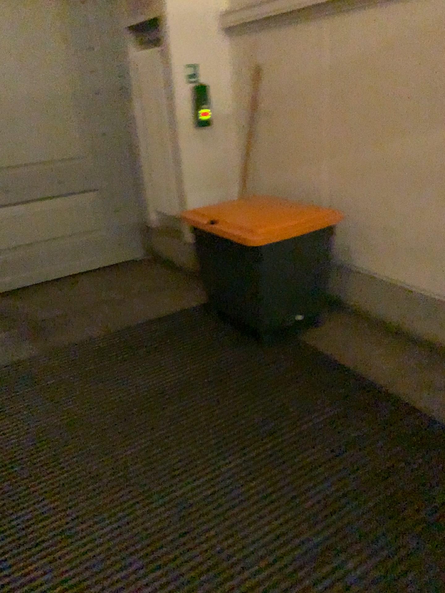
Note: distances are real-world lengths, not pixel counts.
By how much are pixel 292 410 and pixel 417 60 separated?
1.72 metres

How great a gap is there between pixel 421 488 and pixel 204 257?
1886 mm

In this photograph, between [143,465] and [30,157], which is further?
[30,157]

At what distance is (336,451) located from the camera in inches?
75.8

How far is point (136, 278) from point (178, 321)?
3.07ft

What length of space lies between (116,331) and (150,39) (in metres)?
2.24

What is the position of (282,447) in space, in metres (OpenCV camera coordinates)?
(0.25, 0.64, 1.97)

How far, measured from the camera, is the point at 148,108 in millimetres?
3900

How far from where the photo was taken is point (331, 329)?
9.30 ft

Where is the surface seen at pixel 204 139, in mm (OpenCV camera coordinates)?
(-127, -1094, 3531)

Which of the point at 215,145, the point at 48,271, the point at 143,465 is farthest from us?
the point at 48,271

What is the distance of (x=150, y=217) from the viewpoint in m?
4.23

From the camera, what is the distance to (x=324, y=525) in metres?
1.61

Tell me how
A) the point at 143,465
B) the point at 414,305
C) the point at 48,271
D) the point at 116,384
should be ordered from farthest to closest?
1. the point at 48,271
2. the point at 414,305
3. the point at 116,384
4. the point at 143,465

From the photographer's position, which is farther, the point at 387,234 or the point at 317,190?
the point at 317,190

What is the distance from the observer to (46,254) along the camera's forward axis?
12.8ft

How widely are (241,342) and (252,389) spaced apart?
0.46m

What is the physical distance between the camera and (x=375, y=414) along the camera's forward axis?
6.95 ft

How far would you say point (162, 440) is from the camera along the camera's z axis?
6.78 ft

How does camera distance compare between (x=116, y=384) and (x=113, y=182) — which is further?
(x=113, y=182)

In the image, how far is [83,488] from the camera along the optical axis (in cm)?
184

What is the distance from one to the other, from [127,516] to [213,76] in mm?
2841

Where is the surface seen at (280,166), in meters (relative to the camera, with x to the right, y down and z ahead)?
(0.41, -0.86, 3.40)
